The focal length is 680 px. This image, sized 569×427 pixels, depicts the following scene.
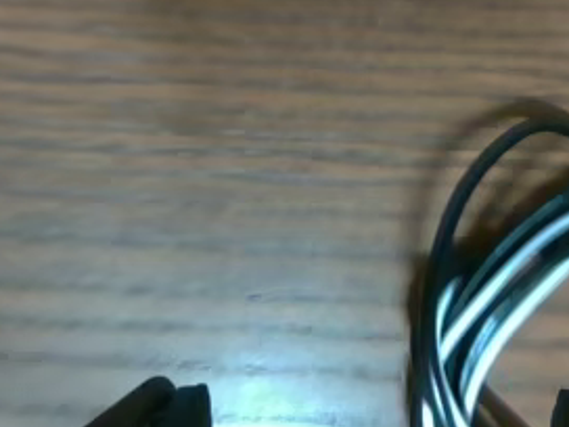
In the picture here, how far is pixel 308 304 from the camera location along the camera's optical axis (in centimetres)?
18.7

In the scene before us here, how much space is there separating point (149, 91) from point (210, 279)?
0.165 feet

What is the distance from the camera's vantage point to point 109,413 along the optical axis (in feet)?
0.279

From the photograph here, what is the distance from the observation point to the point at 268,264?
183 mm

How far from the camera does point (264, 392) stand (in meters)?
0.191

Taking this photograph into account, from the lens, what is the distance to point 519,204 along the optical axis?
0.185m

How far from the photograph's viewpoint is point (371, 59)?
0.568ft

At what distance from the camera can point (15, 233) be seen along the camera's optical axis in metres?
0.177

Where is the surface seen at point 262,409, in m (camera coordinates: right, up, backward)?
(-0.005, -0.053, -0.192)

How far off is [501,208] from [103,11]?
11.5cm

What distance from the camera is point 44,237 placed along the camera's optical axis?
17.8 cm

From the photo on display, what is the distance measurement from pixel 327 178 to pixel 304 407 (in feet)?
0.212

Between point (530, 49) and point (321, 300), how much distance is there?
89mm

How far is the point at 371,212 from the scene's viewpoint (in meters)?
0.182

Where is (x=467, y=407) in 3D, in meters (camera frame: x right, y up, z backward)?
(0.050, -0.052, -0.181)

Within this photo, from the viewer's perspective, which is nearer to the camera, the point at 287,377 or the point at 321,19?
the point at 321,19

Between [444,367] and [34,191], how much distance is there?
0.367ft

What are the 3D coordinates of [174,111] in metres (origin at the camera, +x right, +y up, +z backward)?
(-0.026, 0.025, -0.173)
